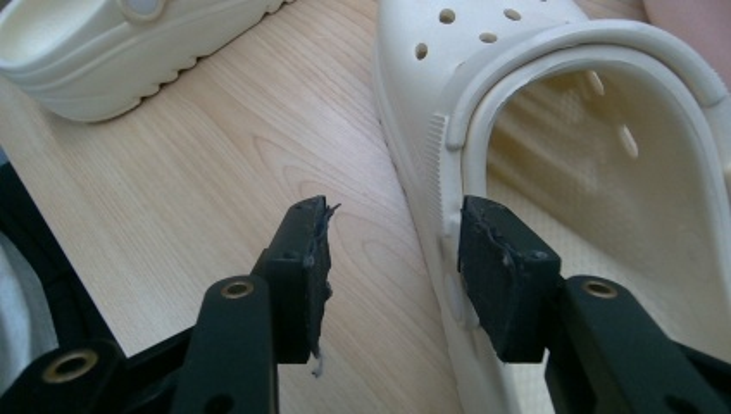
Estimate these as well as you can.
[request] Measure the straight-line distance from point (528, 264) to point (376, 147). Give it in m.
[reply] I get 0.151 m.
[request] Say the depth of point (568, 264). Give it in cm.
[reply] Around 17.3 cm.
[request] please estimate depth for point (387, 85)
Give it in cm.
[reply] Around 17.7 cm.
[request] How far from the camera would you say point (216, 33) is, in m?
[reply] It's roughly 0.253 m from the lens.
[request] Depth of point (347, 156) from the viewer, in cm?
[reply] About 21.4 cm from the camera.
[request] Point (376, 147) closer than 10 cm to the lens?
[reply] No
